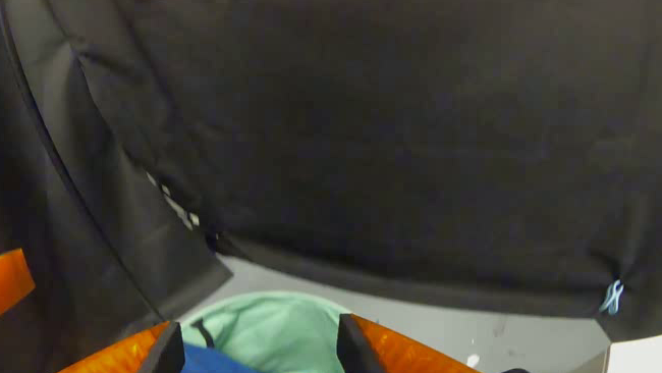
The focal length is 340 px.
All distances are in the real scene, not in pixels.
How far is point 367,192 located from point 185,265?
28.39 inches

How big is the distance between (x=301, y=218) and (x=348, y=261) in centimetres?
24.8

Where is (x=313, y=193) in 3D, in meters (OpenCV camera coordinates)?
(-0.045, 0.019, 0.828)

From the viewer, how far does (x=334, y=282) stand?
1149mm

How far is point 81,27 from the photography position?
1.857 ft

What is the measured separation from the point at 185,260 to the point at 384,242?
0.686 meters

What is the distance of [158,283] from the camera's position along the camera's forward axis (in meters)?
0.976

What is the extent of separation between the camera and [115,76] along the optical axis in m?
0.693

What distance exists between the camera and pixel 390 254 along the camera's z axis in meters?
0.933

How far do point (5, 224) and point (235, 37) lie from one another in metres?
0.741

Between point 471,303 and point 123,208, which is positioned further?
point 471,303

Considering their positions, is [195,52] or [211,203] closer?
[195,52]

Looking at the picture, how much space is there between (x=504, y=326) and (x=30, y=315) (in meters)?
1.551

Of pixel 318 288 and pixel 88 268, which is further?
pixel 318 288

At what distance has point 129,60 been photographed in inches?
25.90

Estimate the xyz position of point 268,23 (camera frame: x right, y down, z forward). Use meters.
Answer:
(-0.099, -0.344, 0.532)

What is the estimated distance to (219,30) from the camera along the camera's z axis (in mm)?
557

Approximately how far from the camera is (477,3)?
0.423 m

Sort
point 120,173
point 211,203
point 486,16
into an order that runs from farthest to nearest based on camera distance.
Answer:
1. point 211,203
2. point 120,173
3. point 486,16

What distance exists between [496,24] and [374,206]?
0.548 m

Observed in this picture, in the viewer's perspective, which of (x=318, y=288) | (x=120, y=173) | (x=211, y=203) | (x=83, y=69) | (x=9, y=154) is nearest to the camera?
(x=9, y=154)

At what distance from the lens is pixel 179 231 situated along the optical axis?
1003 mm

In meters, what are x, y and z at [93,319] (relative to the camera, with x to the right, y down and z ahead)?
(-0.694, 0.473, 0.717)
